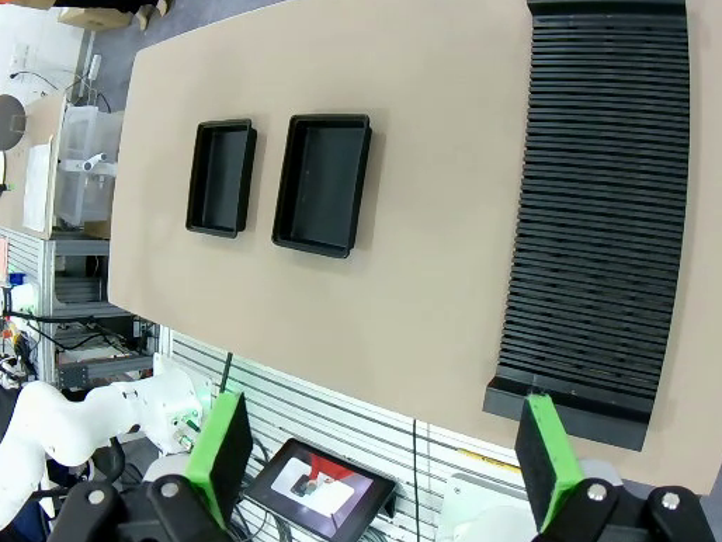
Out of the spot at pixel column 51, row 332 and the spot at pixel column 705, row 343, which is closer in?
The spot at pixel column 705, row 343 is closest.

From where this photo was taken, how far away is the spot at pixel column 315, row 407?
Close to 90.0 centimeters.

Tell me the distance from the viewpoint to the spot at pixel column 509, row 4.
About 53.6 centimeters.

How distant is the spot at pixel column 638, row 7 from the spot at pixel column 51, row 332?
I get 218.1 centimeters.

Range to the spot at pixel column 76, row 240?
Roughly 189.8 centimeters from the viewpoint.

